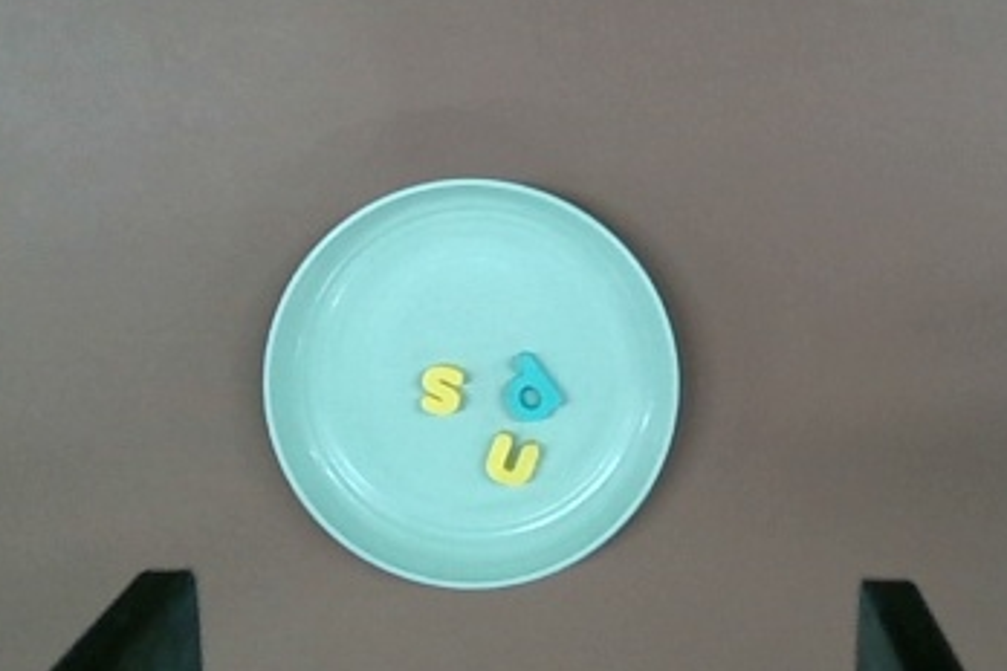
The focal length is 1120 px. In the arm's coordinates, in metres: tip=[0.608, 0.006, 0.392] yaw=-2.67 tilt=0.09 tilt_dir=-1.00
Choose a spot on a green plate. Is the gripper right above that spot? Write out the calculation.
Green plate: pixel (360, 467)
Where the gripper would land: (590, 295)
Gap right in the picture ≈ -0.116 m
Gap up in the picture ≈ -0.084 m
Picture right, in the arm's axes = (cos(yaw), sin(yaw)) = (cos(-2.67), sin(-2.67)) = (-0.891, -0.454)
Picture up, in the arm's axes = (-sin(yaw), cos(yaw)) = (0.454, -0.891)
Move = gap right * picture right + gap up * picture up = -0.116 * (-0.891, -0.454) + (-0.084) * (0.454, -0.891) = (0.065, 0.128) m
New position = tip + move = (0.608, 0.006) + (0.065, 0.128) = (0.673, 0.134) m
Length of the move = sqrt(0.065^2 + 0.128^2) = 0.144 m
Lined up (within 0.02 m)? 0.144 >= 0.02, so no
